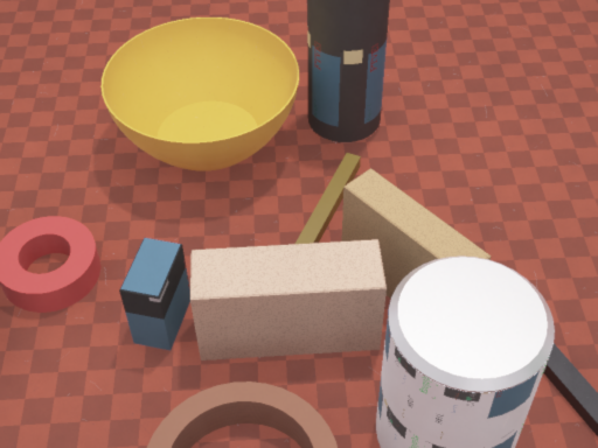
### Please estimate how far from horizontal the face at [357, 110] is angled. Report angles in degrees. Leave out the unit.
90

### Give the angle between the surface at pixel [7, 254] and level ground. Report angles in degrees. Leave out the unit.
0

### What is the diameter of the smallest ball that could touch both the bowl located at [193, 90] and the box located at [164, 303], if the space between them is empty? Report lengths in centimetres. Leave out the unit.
7

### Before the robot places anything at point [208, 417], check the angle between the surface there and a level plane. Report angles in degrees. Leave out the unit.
89

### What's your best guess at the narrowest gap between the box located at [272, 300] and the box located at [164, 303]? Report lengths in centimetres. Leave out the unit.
1

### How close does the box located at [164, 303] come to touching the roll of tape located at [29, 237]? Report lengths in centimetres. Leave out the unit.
4

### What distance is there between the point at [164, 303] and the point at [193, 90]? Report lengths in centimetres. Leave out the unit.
22

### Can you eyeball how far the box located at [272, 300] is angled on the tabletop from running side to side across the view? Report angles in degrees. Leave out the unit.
4

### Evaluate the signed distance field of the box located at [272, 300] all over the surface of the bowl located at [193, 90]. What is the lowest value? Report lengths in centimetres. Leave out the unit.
9

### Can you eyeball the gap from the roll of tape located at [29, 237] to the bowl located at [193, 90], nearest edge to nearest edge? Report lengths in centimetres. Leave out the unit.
6

